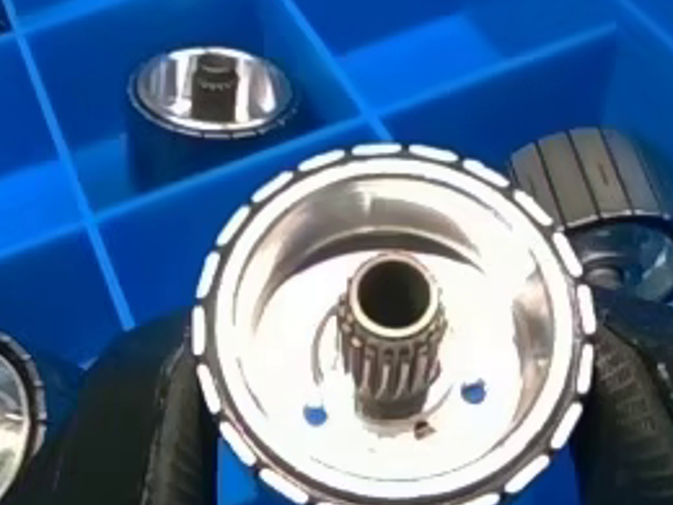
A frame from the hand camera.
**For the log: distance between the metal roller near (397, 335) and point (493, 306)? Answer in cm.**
1.5 cm

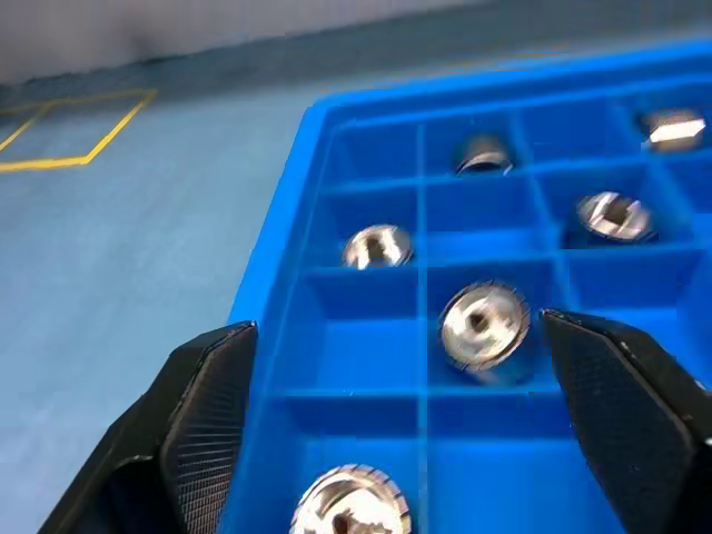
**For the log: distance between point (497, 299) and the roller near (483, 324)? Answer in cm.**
1.2 cm

